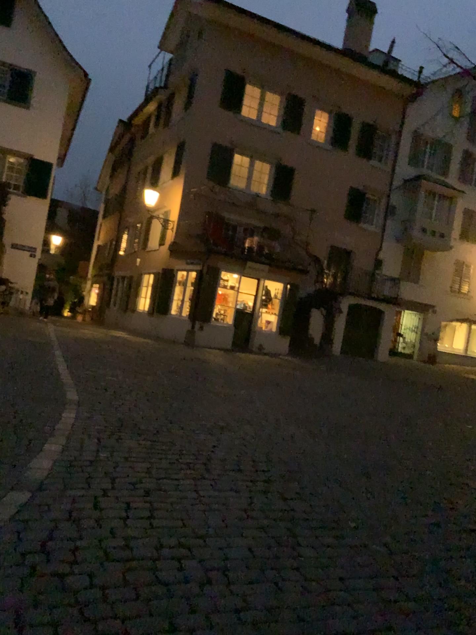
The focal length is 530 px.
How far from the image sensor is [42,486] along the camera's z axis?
3.41 meters

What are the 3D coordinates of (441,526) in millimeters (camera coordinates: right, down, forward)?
(1458, 1536, 3771)

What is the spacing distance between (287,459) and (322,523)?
1379 mm

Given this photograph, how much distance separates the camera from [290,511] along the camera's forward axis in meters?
3.66

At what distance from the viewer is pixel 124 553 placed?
2.71m

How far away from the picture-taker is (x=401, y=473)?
4867 mm

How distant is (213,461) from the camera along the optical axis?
4.51 meters

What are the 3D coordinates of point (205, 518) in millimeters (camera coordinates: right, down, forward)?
(-196, 1301, 3307)

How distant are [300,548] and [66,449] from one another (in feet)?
6.77

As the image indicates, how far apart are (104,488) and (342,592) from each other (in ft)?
5.45

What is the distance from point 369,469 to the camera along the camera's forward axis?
4.91 m

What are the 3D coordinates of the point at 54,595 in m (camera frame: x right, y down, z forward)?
(-0.79, 1.23, 2.28)

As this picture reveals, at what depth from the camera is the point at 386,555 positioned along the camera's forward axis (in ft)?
10.4

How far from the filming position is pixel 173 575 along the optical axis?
2578 mm

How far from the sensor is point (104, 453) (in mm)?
4227
